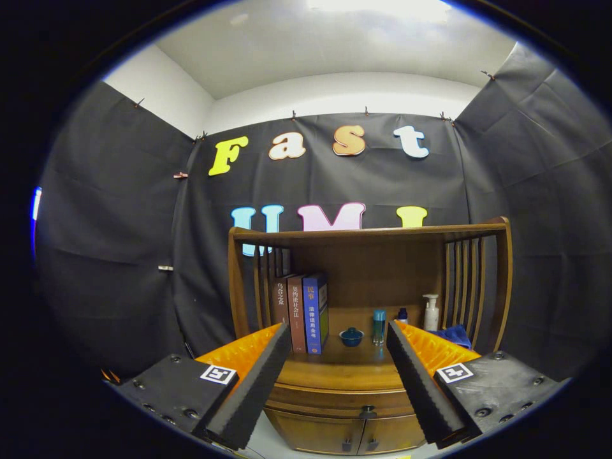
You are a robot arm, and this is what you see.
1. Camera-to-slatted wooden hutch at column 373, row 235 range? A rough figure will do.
0.33 metres
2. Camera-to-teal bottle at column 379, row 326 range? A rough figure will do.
0.52 metres
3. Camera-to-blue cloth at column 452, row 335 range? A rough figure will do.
0.36 metres
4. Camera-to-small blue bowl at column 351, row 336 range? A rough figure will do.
0.53 metres
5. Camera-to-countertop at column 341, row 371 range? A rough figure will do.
0.38 metres
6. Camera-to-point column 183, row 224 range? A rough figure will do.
1.14 metres
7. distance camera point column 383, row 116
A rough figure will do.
1.22 metres
